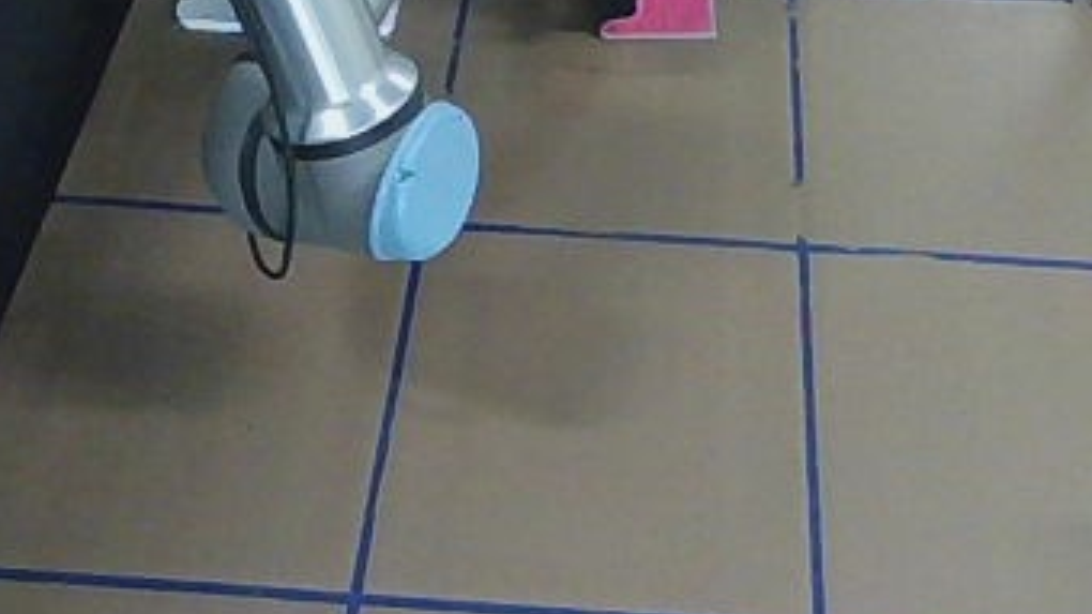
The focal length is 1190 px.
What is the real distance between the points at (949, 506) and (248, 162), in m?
0.678
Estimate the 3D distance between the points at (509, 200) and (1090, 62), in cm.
71.0
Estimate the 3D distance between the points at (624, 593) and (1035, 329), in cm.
49.7
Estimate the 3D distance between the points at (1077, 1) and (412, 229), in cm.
99.6
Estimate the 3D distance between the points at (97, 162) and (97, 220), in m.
0.080
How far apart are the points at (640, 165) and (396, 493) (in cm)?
45.4
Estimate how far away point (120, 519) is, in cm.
106.6
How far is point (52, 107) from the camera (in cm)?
146.1
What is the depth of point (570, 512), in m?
1.069
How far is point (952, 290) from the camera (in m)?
1.210
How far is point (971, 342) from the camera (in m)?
1.177
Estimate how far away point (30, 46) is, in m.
1.400
